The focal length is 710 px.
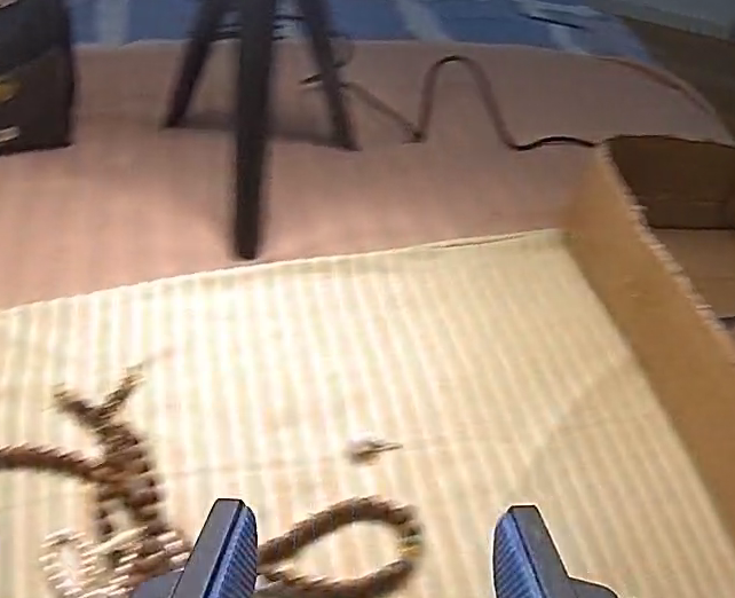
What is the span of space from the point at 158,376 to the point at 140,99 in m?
0.242

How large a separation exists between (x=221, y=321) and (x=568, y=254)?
0.635ft

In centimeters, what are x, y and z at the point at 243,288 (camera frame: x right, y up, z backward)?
(-5.7, 0.5, -32.4)

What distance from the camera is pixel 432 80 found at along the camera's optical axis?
0.515m

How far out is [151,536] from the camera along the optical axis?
22.5 centimetres

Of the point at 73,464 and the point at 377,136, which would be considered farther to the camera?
the point at 377,136

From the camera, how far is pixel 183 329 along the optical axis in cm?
30.1

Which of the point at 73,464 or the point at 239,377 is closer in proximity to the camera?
the point at 73,464

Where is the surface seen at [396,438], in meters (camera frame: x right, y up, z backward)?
(0.012, -0.055, -0.278)

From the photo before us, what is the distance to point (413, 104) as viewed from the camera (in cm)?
48.4

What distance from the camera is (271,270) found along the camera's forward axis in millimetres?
333

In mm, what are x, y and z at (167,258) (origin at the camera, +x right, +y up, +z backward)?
(-98, 21, -338)

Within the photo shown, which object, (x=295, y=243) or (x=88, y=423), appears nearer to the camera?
(x=88, y=423)

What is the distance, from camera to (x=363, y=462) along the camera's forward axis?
0.875ft

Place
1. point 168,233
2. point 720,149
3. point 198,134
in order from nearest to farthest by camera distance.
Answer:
point 168,233
point 720,149
point 198,134

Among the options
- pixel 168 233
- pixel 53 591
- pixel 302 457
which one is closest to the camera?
pixel 53 591

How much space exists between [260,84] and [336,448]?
6.86 inches

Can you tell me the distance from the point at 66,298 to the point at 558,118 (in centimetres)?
37.0

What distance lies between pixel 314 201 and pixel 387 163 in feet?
0.205

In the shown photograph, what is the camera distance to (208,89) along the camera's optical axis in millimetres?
465

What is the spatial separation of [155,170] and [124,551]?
9.32 inches

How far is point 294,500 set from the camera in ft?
0.822

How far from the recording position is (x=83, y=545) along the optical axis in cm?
22.2
